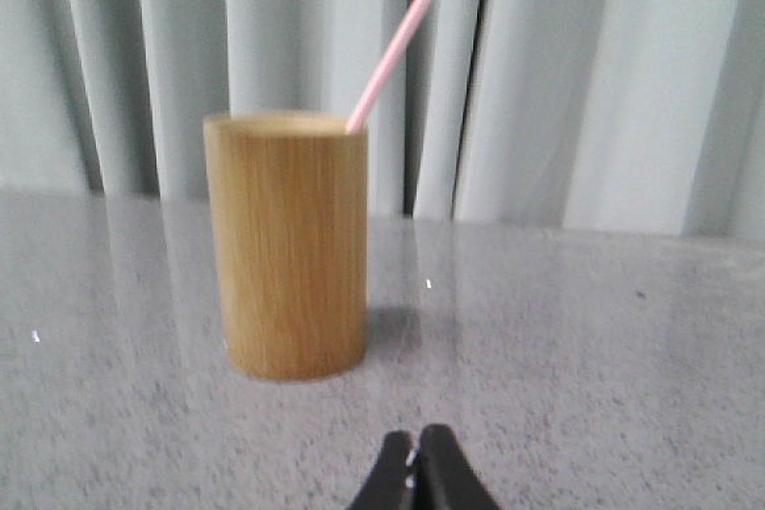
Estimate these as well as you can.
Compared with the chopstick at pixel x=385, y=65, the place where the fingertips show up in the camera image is lower.
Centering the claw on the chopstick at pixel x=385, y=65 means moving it 0.021 m to the left and 0.067 m up.
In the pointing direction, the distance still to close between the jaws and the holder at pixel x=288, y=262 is 0.208 m.
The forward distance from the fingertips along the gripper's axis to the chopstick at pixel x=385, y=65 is 0.258 m.
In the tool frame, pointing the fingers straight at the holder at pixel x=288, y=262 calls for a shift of 0.068 m to the left and 0.024 m down.
